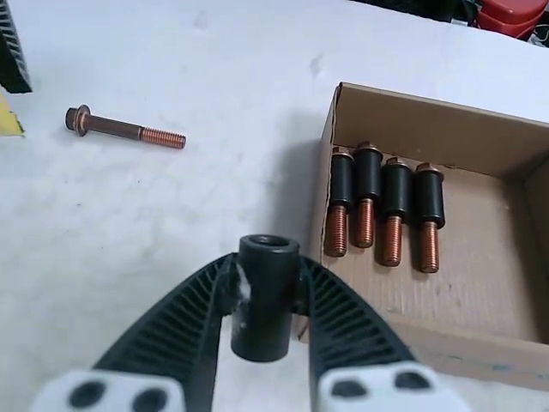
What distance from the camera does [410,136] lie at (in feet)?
0.861

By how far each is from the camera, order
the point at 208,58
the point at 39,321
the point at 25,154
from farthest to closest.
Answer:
the point at 208,58, the point at 25,154, the point at 39,321

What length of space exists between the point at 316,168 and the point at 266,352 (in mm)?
159

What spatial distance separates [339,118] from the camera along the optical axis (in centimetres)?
25.9

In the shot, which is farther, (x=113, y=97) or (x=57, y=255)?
(x=113, y=97)

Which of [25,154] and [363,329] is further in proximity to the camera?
[25,154]

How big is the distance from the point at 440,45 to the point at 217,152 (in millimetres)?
250

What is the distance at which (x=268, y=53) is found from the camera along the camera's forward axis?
333 millimetres

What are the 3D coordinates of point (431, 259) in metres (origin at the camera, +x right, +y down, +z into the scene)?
(0.086, 0.031, 0.224)

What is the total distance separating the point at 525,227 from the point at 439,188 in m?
0.066

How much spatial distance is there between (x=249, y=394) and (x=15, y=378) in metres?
0.105

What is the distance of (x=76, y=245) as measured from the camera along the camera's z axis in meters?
0.213

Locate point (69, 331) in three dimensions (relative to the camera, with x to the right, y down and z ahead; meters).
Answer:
(-0.102, 0.060, 0.187)

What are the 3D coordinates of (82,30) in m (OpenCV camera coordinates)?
(-0.167, -0.147, 0.324)

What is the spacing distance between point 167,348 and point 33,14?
36.4 cm

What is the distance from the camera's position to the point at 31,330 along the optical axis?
185 millimetres

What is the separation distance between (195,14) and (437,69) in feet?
0.735

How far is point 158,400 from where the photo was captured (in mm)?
72

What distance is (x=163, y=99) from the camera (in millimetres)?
286

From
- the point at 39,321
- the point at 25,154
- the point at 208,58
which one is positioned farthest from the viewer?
the point at 208,58

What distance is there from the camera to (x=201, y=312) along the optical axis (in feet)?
0.337

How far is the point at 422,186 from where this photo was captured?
247mm
